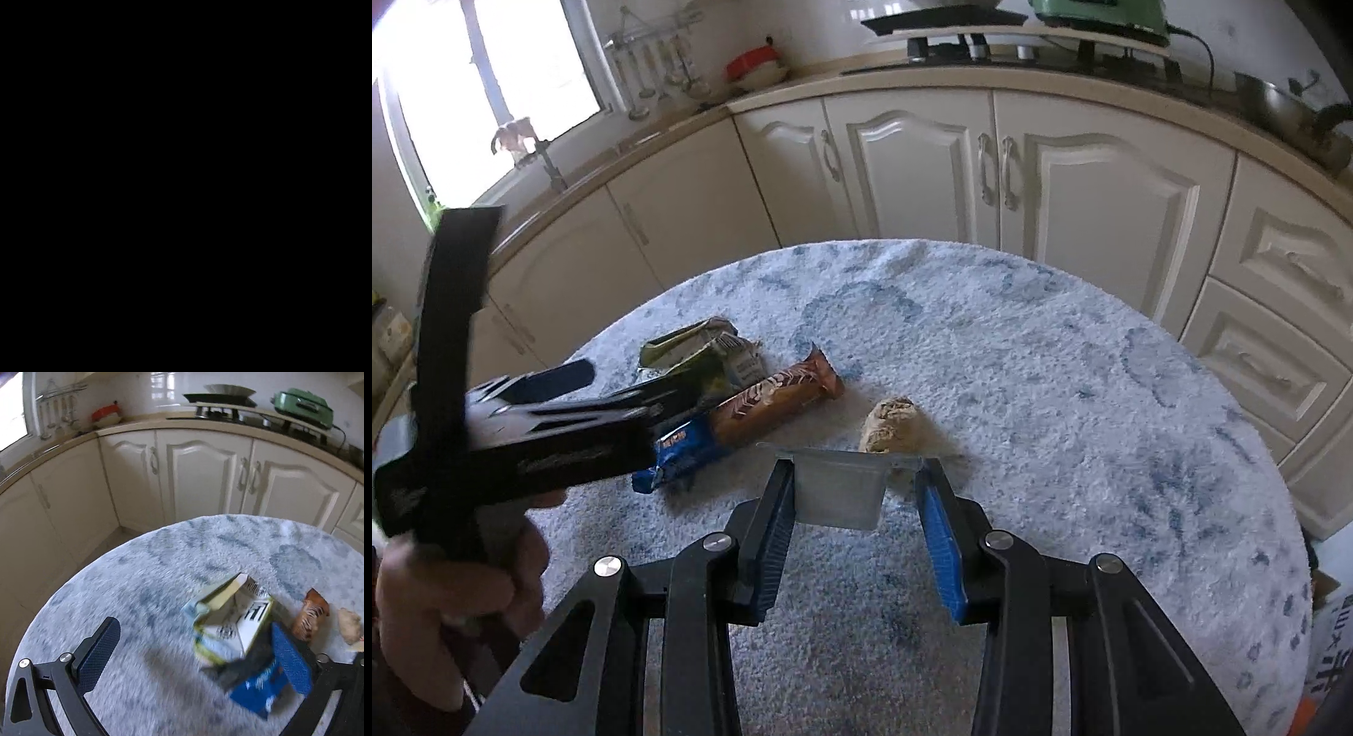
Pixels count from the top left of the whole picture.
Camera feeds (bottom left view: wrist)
A string stretched from the crumpled green-and-white wrapper at (229,620) to the blue-and-brown snack wrapper at (258,689) would measure 55 millimetres.
Measured point to point, the fuzzy blue-white cloth at (136,570) and the point at (137,606) are 41 millimetres apart.
Along the camera's viewing axis, the blue-and-brown snack wrapper at (258,689) is 92 millimetres out.
In the comparison between the crumpled green-and-white wrapper at (229,620) and the point at (149,479), the closer to the camera is the crumpled green-and-white wrapper at (229,620).
